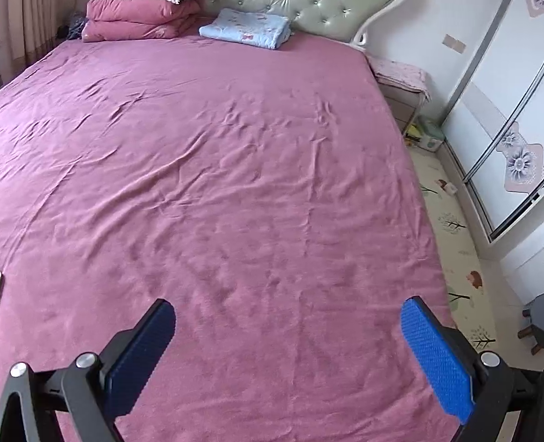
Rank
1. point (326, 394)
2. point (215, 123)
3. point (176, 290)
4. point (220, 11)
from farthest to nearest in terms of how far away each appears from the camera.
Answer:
point (220, 11), point (215, 123), point (176, 290), point (326, 394)

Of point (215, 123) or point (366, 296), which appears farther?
point (215, 123)

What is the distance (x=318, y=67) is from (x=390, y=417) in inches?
54.10

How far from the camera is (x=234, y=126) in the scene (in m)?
0.779

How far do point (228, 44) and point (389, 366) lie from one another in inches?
59.10

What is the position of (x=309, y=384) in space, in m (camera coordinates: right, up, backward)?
(0.059, -0.267, -0.400)

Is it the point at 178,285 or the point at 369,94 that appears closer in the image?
the point at 178,285

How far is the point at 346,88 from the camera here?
1.109 metres

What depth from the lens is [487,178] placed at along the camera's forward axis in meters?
1.434

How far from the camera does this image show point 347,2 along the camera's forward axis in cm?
134.1

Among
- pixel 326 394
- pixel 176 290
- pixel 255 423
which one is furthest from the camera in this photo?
pixel 176 290

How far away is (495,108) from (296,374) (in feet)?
6.549

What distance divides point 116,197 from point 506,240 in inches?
74.14

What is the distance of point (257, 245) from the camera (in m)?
0.554

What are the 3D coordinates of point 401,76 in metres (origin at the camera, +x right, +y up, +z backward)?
(0.877, 1.001, -1.596)

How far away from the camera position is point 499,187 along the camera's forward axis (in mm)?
1315

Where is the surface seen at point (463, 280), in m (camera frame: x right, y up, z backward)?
(1.041, -0.325, -1.255)

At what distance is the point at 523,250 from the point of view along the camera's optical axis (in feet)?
3.968

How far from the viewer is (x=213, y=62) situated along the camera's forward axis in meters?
1.055

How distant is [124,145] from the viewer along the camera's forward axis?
0.657 m

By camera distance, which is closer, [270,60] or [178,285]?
[178,285]

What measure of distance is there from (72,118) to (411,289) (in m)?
1.085

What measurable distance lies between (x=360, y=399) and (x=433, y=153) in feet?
7.083
